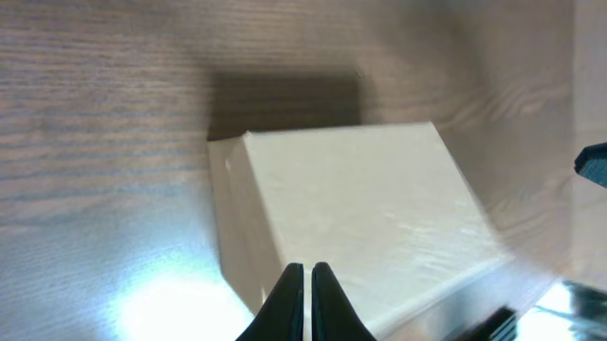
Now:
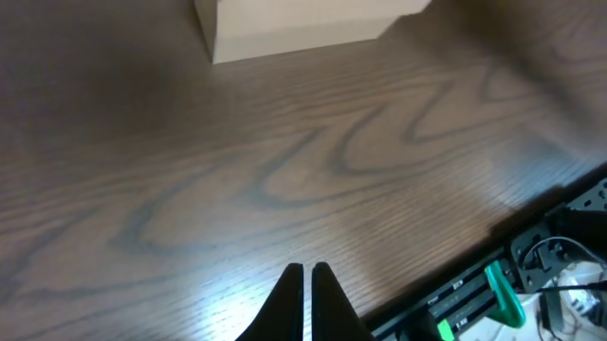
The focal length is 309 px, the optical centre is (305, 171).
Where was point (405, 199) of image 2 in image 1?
out of view
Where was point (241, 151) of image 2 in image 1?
out of view
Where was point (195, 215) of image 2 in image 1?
out of view
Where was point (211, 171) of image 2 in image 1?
out of view
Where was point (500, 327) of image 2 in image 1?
out of view
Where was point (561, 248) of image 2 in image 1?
out of view
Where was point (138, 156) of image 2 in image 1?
out of view
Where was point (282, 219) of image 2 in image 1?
out of view
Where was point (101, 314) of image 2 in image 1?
out of view
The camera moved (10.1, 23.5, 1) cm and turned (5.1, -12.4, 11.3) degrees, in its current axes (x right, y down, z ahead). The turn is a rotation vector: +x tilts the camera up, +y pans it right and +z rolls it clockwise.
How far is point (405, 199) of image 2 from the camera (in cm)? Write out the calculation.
In image 1: out of view, so can't triangulate
Depth ~ 34.7 cm
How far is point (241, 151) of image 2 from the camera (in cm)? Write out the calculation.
In image 1: out of view, so can't triangulate
Depth ~ 29.3 cm
